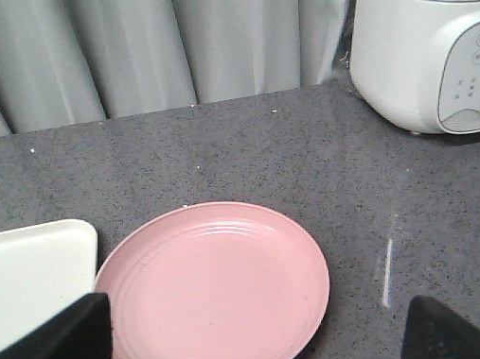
Find the left/right offset of the white rice cooker at (453, 60) relative to the tips of the gripper. Report lengths in millimetres. No need to be exact.

right by 197 millimeters

tcp to the white rice cooker at (453, 60) along the approach axis, how far
Report lengths in millimetres. No need to be exact.

396 millimeters

